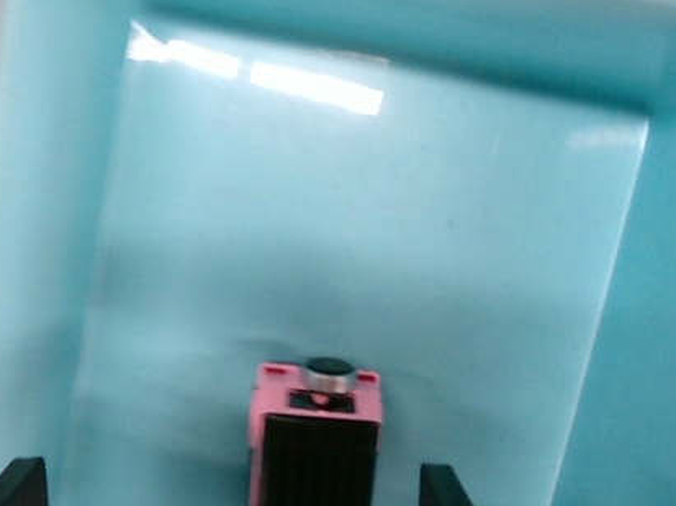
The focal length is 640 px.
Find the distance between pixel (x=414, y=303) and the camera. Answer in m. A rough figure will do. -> That's 0.28 meters.
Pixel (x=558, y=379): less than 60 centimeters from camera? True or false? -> true
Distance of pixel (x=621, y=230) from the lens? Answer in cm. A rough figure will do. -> I'd say 28 centimeters.
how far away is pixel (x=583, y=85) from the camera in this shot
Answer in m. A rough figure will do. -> 0.26 meters from the camera.
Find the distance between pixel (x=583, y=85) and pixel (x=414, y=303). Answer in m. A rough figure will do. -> I'd say 0.11 meters.
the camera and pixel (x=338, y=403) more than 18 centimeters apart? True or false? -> true
